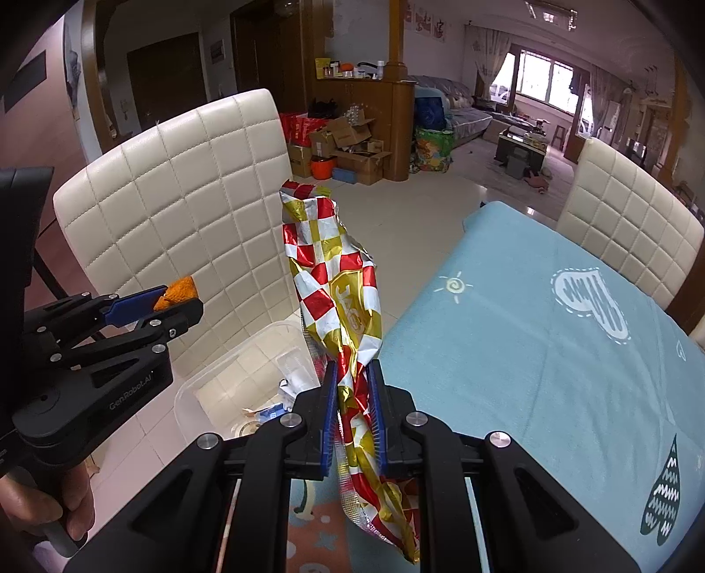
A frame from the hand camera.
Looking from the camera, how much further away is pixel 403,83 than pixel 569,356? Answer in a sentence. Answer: The offset in depth of pixel 403,83 relative to pixel 569,356 is 1.25 m.
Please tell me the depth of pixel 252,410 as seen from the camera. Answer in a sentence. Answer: From the viewpoint of this photo, pixel 252,410 is 0.50 m away.
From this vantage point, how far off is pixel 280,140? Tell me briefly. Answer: Measured from the camera, pixel 280,140 is 0.39 m away.
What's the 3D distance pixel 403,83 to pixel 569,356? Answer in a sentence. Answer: Pixel 569,356 lies at a distance from pixel 403,83 of about 2.07 m.
